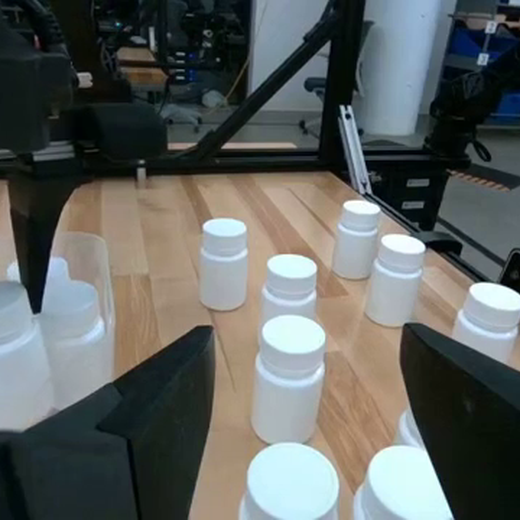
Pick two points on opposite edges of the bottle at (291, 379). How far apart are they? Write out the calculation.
Real size ≈ 3.7 cm
Endpoints: (256, 377), (322, 382)
Apparent size = √((322 − 256)² + (382 − 377)²) = 66 px
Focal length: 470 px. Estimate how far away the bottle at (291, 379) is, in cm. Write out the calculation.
Distance = focal length × real size / apparent size = 470 × 3.7 / 66 = 26.3 cm
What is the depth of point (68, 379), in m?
0.287
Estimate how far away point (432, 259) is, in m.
0.517
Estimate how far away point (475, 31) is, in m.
4.202
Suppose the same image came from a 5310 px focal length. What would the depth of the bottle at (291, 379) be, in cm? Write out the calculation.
Distance = focal length × real size / apparent size = 5310 × 3.7 / 66 = 297.7 cm
